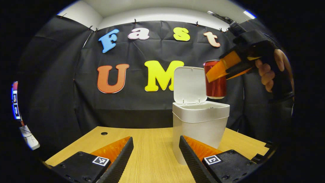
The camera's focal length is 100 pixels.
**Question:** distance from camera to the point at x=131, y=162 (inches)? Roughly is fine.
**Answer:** 10 inches.

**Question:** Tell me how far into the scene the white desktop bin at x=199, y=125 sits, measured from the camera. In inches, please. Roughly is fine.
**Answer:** Depth: 9 inches.

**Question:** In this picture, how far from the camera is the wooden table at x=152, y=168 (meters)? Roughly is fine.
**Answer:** About 0.24 meters from the camera.

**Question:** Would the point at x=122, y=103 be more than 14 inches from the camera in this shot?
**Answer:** yes

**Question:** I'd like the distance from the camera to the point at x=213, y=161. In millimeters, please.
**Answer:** 55 millimeters from the camera.

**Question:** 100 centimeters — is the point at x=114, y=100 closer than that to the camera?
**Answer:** yes

